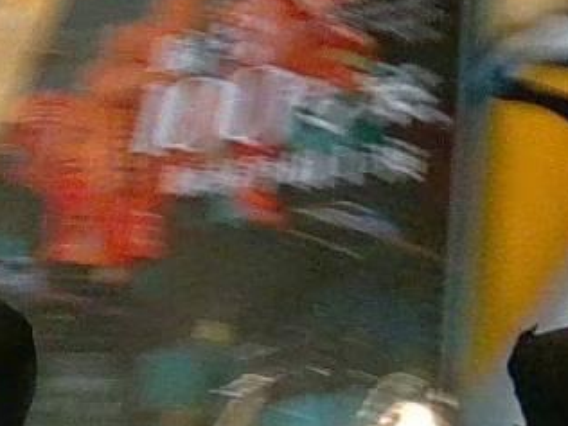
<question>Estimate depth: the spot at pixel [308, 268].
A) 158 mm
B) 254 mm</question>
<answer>A) 158 mm</answer>
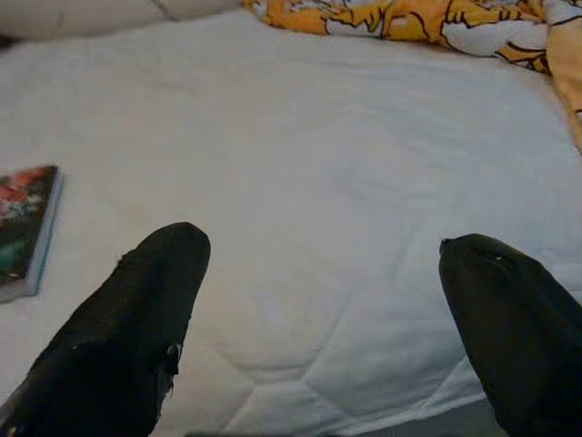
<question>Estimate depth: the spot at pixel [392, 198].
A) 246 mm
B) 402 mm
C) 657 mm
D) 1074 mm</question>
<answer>B) 402 mm</answer>
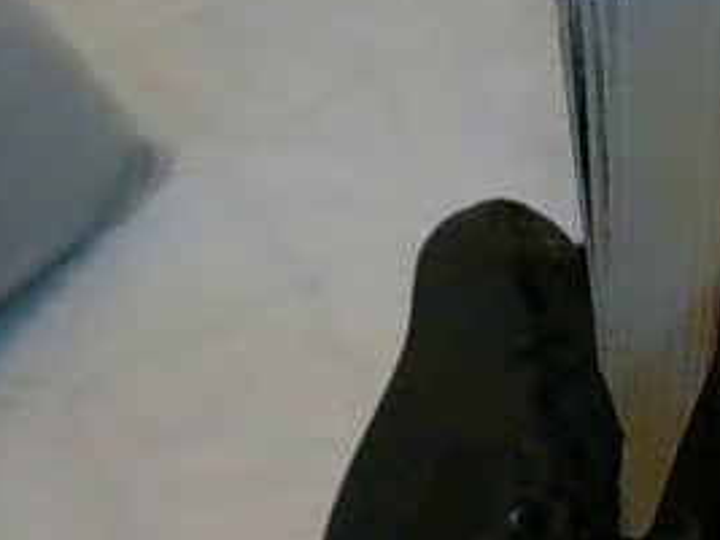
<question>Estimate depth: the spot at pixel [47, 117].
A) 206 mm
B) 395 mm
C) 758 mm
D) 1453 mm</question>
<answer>B) 395 mm</answer>
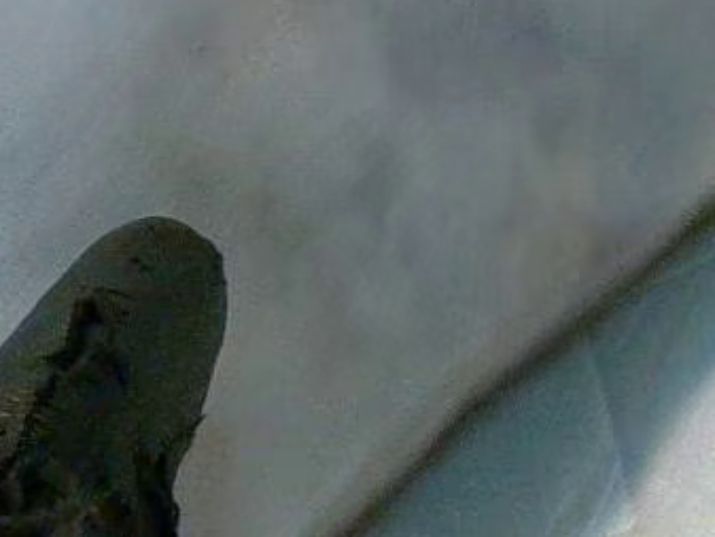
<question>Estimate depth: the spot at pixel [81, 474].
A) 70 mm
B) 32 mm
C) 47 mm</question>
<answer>A) 70 mm</answer>
